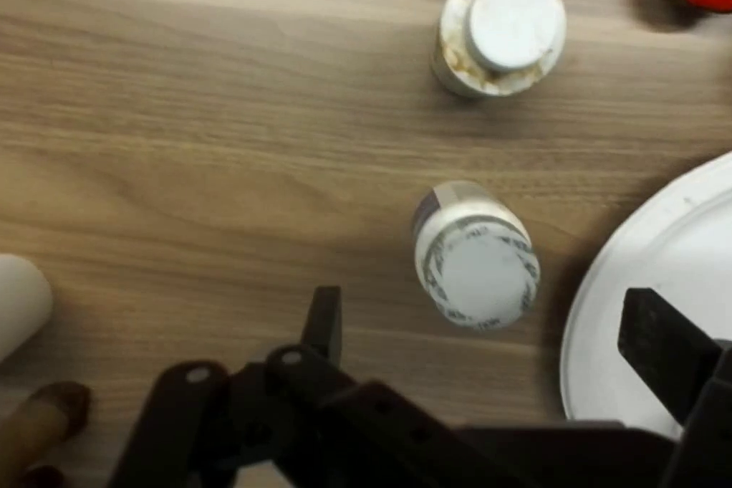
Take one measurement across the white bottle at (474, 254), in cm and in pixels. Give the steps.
Actual size ≈ 4.1 cm
Opposite edges: (418, 277), (527, 233)
Apparent size = sqrt((527 - 418)^2 + (277 - 233)^2) = 118 px
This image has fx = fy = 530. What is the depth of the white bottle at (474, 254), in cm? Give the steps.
Distance from the camera = focal length * actual size / apparent size = 530 * 4.1 / 118 = 18.4 cm
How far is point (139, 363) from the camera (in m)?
0.289
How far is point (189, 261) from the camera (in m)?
0.274
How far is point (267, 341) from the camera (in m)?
0.283
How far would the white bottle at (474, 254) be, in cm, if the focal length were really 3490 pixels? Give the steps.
Distance from the camera = focal length * actual size / apparent size = 3490 * 4.1 / 118 = 121.3 cm
